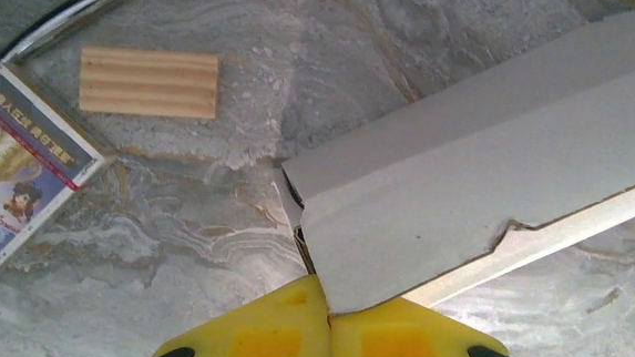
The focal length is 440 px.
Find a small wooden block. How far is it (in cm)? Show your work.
Position in the image: (149, 81)
Opposite edges: (78, 78), (218, 87)
Apparent size = √((218 − 78)² + (87 − 78)²) = 140 px
Physical size ≈ 6.1 cm
Distance from the camera = focal length × physical size / apparent size = 440 × 6.1 / 140 = 19.2 cm
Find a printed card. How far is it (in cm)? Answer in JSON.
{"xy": [12, 172], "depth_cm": 18.5}
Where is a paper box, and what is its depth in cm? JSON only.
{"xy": [494, 172], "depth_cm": 9.0}
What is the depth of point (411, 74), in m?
0.227
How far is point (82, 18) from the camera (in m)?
0.199
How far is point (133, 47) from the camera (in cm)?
20.8
